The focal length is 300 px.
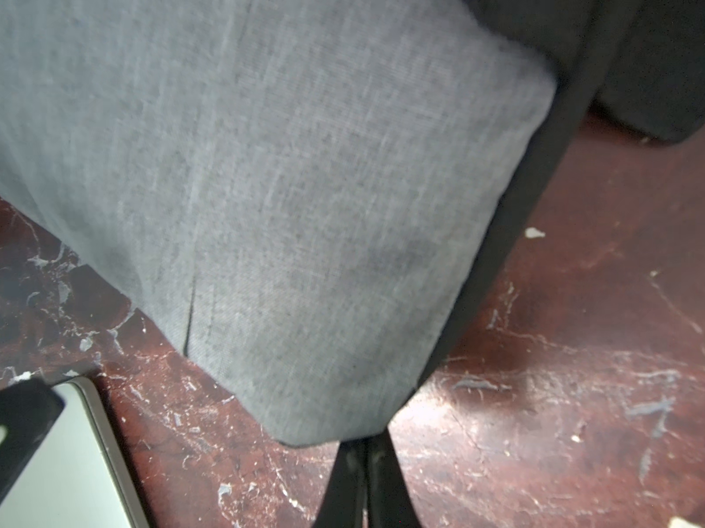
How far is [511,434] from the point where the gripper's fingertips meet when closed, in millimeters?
56

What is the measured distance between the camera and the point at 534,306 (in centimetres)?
9.8

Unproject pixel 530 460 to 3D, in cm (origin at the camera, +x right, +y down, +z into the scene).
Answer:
(6.5, 6.6, 10.6)

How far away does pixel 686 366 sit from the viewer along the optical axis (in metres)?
0.087

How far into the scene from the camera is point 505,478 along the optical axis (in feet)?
0.361

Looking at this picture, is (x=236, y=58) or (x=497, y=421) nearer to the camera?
(x=236, y=58)

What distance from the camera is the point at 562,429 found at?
101 millimetres

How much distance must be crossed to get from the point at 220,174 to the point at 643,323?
0.134 meters

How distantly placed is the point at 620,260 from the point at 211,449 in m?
0.196

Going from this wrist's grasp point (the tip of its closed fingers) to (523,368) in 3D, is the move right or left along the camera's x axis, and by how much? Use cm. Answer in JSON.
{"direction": "right", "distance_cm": 5.6}

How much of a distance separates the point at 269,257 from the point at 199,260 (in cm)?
2.8

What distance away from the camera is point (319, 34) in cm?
7.2

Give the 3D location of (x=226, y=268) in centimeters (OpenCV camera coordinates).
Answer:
(-3.8, 0.1, 9.2)

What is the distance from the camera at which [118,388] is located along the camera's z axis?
0.181 metres

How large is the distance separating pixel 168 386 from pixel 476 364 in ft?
0.521

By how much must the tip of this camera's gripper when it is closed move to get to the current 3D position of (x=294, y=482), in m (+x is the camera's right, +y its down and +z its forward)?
(-0.032, 0.049, 0.050)

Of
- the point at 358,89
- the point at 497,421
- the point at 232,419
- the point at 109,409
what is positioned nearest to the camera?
the point at 358,89

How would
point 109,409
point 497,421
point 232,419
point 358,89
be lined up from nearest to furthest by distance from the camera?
point 358,89 < point 497,421 < point 232,419 < point 109,409

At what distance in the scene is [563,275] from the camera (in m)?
0.094

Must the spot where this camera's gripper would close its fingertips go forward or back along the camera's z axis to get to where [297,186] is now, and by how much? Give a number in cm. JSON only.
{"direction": "back", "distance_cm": 1.8}

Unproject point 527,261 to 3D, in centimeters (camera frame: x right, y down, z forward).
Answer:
(5.8, -0.1, 9.7)

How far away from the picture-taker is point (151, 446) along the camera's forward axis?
0.585ft

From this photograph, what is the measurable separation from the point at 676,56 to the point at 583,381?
0.091 m

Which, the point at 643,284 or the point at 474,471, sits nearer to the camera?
the point at 643,284

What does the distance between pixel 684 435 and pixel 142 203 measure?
7.42 inches

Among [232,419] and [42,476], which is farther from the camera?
[42,476]

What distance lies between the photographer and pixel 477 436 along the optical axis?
111 millimetres
